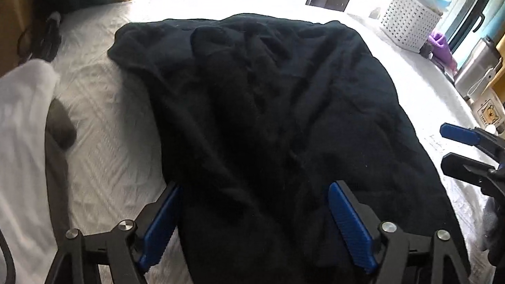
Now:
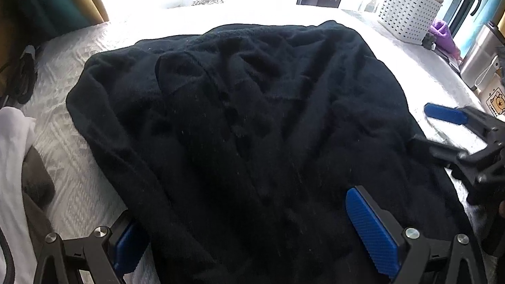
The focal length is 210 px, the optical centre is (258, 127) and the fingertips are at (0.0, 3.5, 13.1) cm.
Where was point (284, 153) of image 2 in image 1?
[291, 114]
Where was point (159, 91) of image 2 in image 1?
[192, 57]
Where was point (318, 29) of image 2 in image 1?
[323, 26]
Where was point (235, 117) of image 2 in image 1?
[255, 82]
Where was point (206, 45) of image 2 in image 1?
[234, 24]
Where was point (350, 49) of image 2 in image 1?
[350, 46]
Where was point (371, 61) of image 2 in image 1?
[367, 58]
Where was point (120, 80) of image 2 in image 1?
[153, 46]
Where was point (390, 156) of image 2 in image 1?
[377, 129]
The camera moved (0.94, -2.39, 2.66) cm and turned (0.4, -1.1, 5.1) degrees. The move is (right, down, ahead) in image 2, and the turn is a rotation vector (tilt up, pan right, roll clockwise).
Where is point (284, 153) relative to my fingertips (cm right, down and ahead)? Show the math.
Match in image 1: (291, 114)
Lens distortion: small
Corrected for the turn = (291, 114) rotated by (-0.4, 1.1, -5.1) degrees = (294, 112)
Parallax in y = 112 - 153 = -41 px
Pixels from centre = 112 - 127 = -15 px
Depth = (focal length * move down - pixels from centre * move ahead) / parallax = (210 * (-2.39) - (-15) * 2.66) / (-41) = (-501.9 - (-39.9)) / (-41) = -462 / (-41) = 11.3 cm
Right of the camera = (x - centre x) * depth / focal length = (284 - 258) * 11.3 / 210 = 1.4 cm
Down from the camera = (y - centre y) * depth / focal length = (153 - 127) * 11.3 / 210 = 1.4 cm
From the fingertips = (right, down, depth) - fingertips = (1.4, 1.4, 11.3) - (0.0, 3.5, 13.1) = (1.4, -2.1, -1.8) cm
Between the fingers? no
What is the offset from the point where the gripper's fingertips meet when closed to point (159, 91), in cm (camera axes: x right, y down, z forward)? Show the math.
Match in image 1: (192, 57)
Lens distortion: small
Corrected for the turn = (192, 57) rotated by (-0.4, 1.1, -5.1) degrees = (191, 65)
Parallax in x = 191 - 159 = 32 px
Pixels from centre = 191 - 258 = -67 px
Depth = (focal length * move right - pixels from centre * move ahead) / parallax = (210 * 0.94 - (-67) * 2.66) / 32 = (197.4 - (-178.22)) / 32 = 375.62 / 32 = 11.7 cm
Right of the camera ≈ -6.0 cm
Down from the camera ≈ -2.2 cm
From the fingertips = (right, down, depth) - fingertips = (-6.0, -2.2, 11.7) - (0.0, 3.5, 13.1) = (-6.0, -5.7, -1.4) cm
Between the fingers? no
